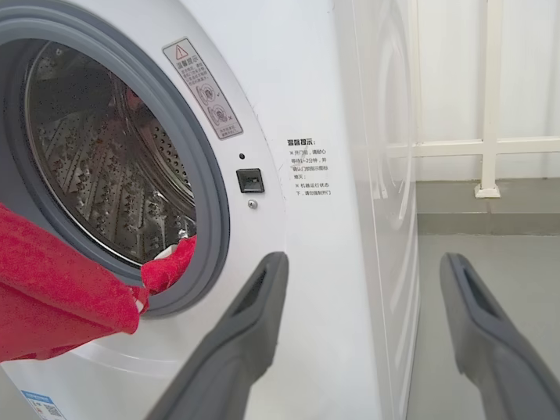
Where along the depth axis is the surface at [176, 299], counting from the camera? Answer in centimeters. 45.2
Where along the depth axis is the surface at [340, 112], counting from the camera? Answer in centimeters. 27.3
Where along the depth axis is the surface at [44, 55], counting from the camera? Answer in centimeters. 50.3
